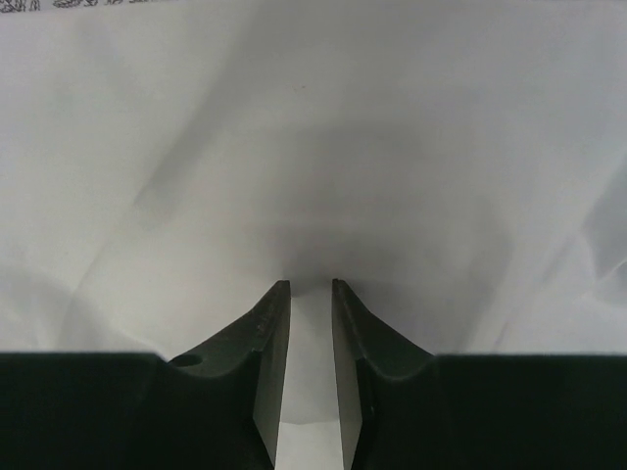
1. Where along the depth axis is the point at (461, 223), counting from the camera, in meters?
0.137
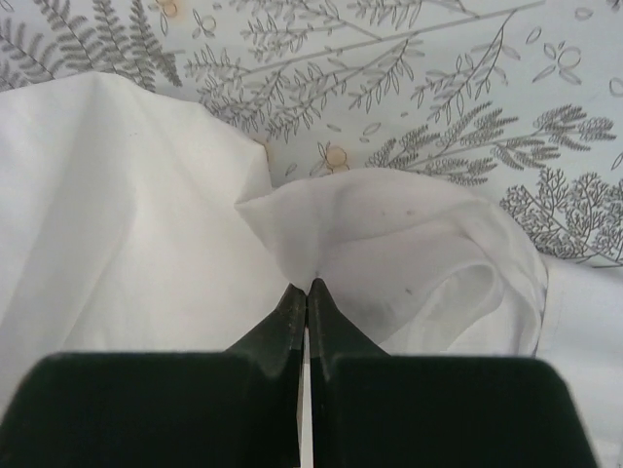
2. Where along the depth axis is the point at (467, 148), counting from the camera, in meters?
0.178
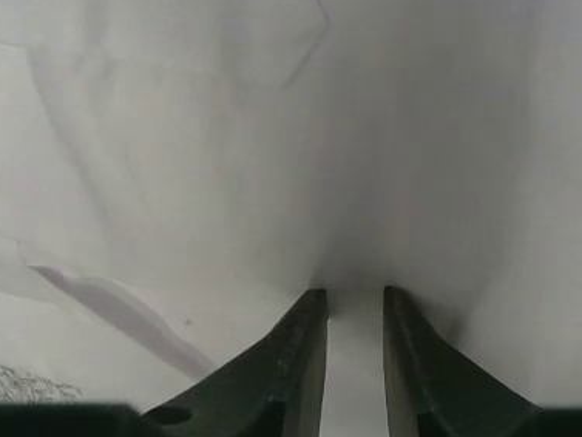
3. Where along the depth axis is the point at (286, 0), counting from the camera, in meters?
0.120
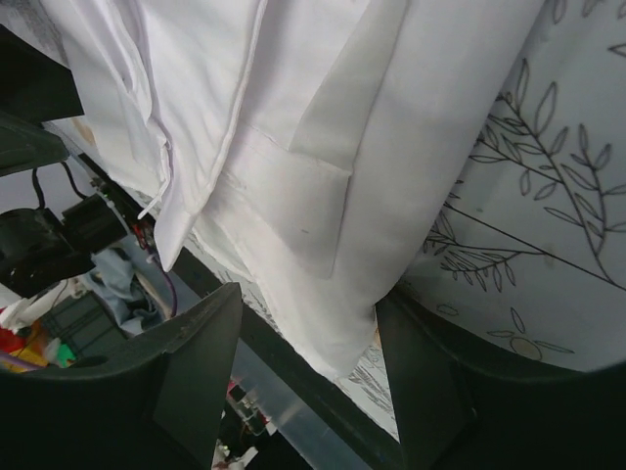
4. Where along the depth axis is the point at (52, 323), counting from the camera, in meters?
2.280
